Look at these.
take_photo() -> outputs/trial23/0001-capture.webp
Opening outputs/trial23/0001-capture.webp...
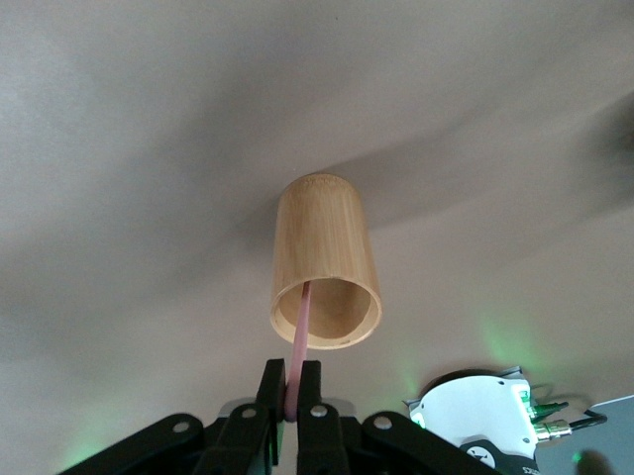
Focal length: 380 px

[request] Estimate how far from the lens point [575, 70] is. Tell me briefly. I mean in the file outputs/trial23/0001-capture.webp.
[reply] The distance between the lens and point [575, 70] is 290 millimeters.
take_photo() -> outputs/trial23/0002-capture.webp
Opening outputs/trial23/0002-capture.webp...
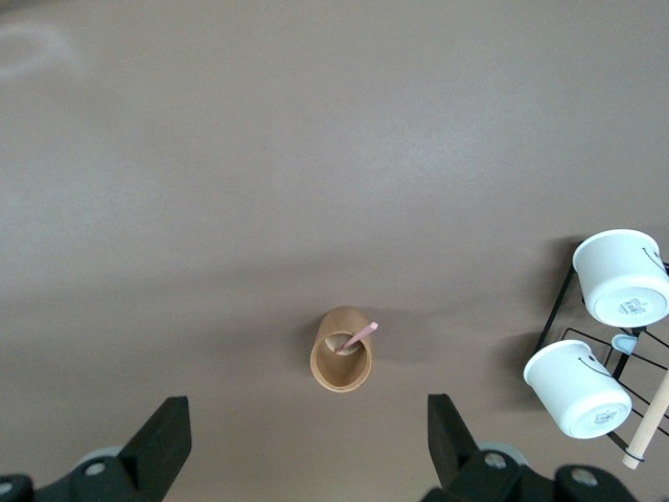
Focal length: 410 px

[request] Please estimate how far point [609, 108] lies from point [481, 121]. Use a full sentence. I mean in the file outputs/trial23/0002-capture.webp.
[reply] The actual distance between point [609, 108] and point [481, 121] is close to 180 millimeters.
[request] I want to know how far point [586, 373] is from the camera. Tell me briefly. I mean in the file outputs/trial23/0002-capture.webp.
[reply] Along the camera's viewing axis, point [586, 373] is 485 millimeters out.
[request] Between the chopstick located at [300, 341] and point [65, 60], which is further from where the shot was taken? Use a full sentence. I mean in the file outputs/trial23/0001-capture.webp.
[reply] Of the two, point [65, 60] and the chopstick located at [300, 341], the farther is point [65, 60].
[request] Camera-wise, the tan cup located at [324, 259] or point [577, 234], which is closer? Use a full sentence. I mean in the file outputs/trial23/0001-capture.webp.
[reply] Weighing the tan cup located at [324, 259] against point [577, 234] for camera distance, the nearer is the tan cup located at [324, 259].
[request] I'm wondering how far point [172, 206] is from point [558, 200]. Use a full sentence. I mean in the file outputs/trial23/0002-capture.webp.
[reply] A straight line from point [558, 200] to point [172, 206] would be 585 millimeters long.
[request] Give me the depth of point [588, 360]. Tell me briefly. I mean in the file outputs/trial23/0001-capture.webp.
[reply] Point [588, 360] lies at roughly 564 millimeters from the camera.
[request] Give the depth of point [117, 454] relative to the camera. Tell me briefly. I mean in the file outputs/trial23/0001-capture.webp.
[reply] The z-distance from the camera to point [117, 454] is 97 millimeters.
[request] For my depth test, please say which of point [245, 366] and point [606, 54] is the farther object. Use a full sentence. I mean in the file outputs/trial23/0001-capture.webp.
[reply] Of point [245, 366] and point [606, 54], the more distant from the viewpoint is point [245, 366].
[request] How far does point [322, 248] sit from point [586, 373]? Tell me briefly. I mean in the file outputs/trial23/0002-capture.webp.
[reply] The distance separating point [586, 373] and point [322, 248] is roughly 386 millimeters.
